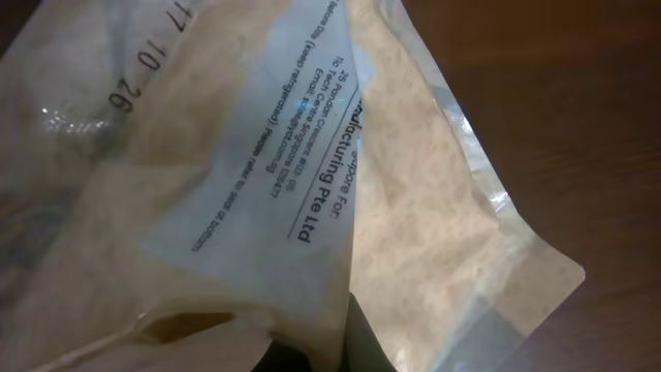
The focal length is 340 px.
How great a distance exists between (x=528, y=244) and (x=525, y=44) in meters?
0.140

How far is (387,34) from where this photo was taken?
20.7 centimetres

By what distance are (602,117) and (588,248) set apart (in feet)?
0.319

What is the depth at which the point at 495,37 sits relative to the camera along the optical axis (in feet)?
0.739

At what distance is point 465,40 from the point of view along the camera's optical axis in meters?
0.223

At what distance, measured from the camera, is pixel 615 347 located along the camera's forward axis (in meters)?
0.259

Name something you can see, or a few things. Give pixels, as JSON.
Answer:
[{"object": "pouch", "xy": [311, 186]}]

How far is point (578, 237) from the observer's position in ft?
0.810

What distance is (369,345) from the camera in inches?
2.54

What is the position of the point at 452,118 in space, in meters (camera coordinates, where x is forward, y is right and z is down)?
(0.223, 0.084, -0.045)

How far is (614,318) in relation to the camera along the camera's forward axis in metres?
0.257

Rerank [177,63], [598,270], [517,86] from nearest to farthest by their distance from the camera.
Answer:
1. [177,63]
2. [517,86]
3. [598,270]

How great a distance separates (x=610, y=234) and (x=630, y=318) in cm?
7.1

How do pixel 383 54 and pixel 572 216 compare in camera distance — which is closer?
pixel 383 54

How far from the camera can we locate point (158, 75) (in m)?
0.189

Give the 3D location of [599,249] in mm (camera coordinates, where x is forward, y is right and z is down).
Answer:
(250, 205, 49)

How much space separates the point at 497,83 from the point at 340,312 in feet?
0.698

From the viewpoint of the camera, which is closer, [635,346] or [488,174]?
[488,174]
